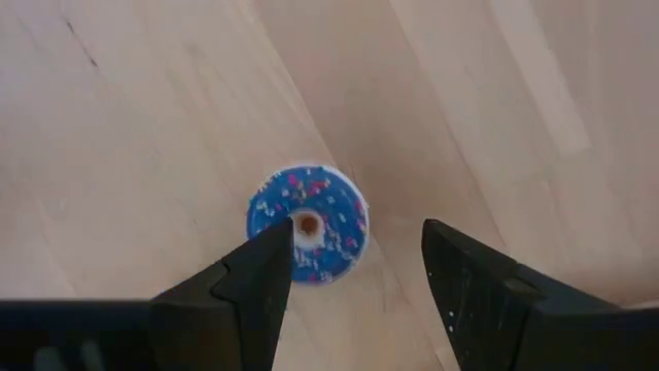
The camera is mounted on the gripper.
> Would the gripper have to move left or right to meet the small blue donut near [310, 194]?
left
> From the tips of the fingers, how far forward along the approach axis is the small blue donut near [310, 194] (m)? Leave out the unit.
0.018
